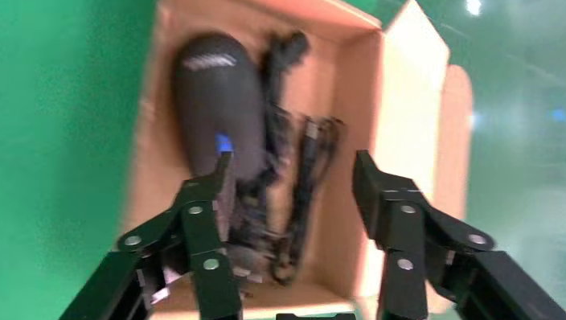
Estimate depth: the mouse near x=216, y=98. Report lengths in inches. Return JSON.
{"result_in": 9.7}
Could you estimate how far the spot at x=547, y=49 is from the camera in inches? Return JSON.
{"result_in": 25.4}
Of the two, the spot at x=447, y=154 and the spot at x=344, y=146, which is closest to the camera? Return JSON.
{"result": "spot at x=344, y=146"}
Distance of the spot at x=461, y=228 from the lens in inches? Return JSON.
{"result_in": 4.4}
